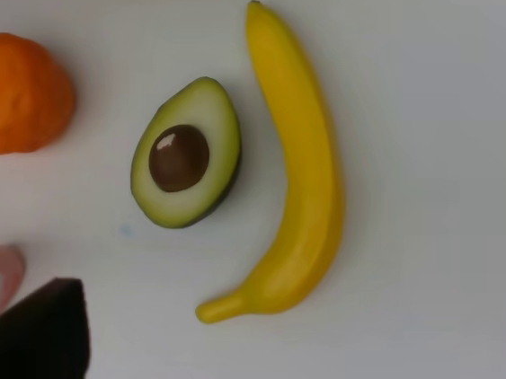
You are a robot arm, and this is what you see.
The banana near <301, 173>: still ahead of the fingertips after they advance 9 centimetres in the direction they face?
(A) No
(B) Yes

B

